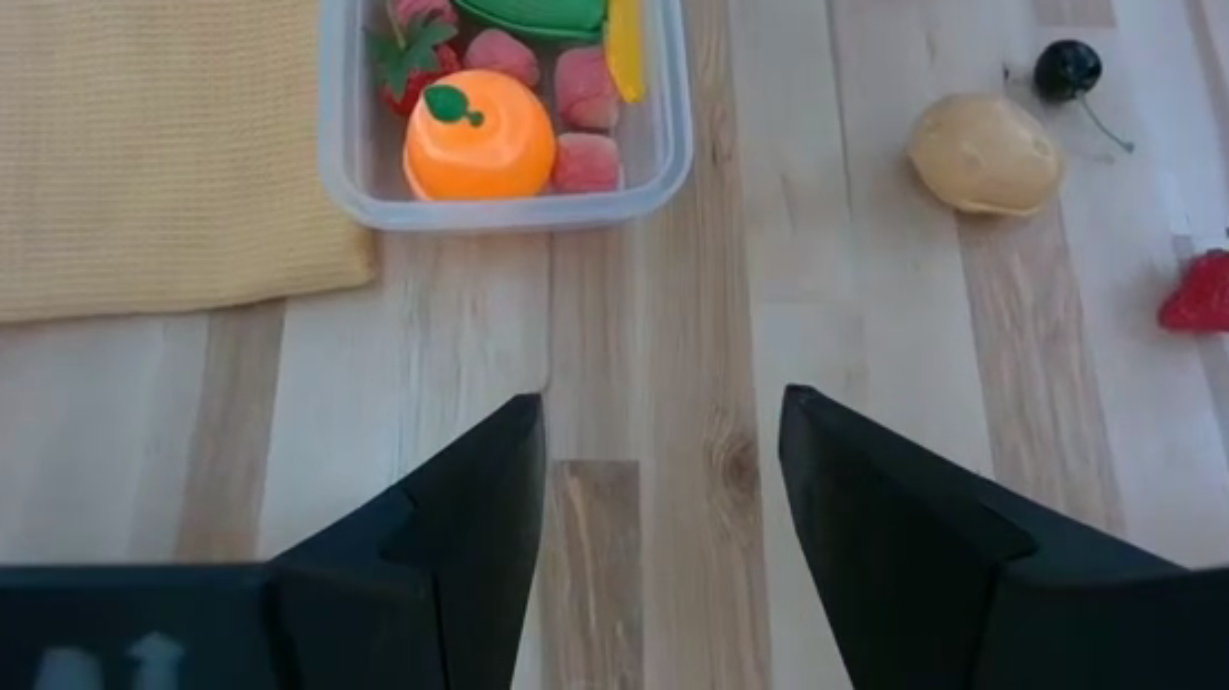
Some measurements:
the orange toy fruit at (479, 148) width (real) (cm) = 4.9
